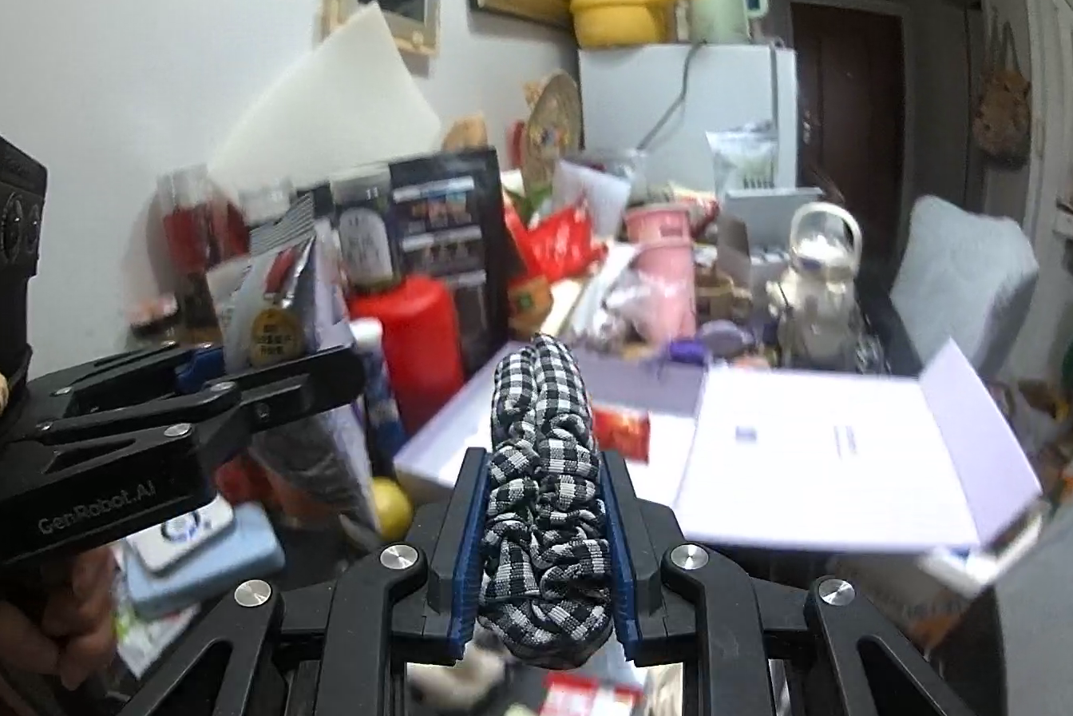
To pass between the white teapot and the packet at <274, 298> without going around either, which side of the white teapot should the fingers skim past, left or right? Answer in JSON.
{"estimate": "left"}

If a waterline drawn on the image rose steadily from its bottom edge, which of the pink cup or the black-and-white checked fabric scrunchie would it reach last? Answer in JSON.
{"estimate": "the pink cup"}

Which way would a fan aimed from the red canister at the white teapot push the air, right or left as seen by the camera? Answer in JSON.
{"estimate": "right"}

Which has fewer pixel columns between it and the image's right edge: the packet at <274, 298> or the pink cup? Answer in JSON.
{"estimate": "the pink cup"}

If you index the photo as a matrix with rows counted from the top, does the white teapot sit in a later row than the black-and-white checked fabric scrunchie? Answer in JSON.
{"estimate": "no"}

